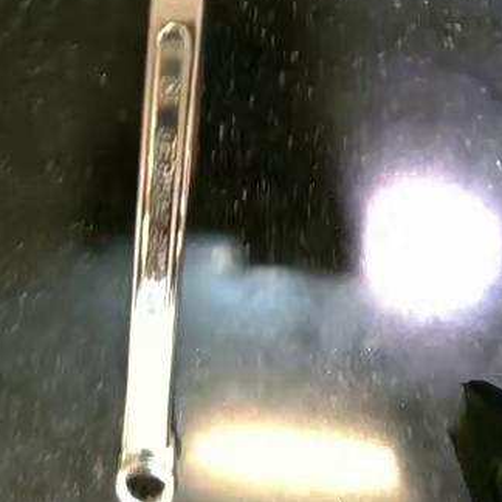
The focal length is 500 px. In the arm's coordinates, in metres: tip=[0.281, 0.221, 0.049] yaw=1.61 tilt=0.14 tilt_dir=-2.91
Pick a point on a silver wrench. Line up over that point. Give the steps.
Silver wrench: pixel (157, 262)
Where the gripper would land: (211, 301)
Offset right in the picture ~ -0.016 m
Offset up in the picture ~ 0.012 m
Picture right, in the arm's axes = (cos(yaw), sin(yaw)) = (cos(1.61), sin(1.61)) = (-0.039, 0.999)
Picture up, in the arm's axes = (-sin(yaw), cos(yaw)) = (-0.999, -0.039)
Move = offset right * picture right + offset up * picture up = -0.016 * (-0.039, 0.999) + 0.012 * (-0.999, -0.039) = (-0.011, -0.016) m
New position = tip + move = (0.281, 0.221) + (-0.011, -0.016) = (0.270, 0.205) m
Length of the move = sqrt((-0.011)**2 + (-0.016)**2) = 0.019 m
Lined up to begin with (within 0.02 m)? 0.019 < 0.02, so yes
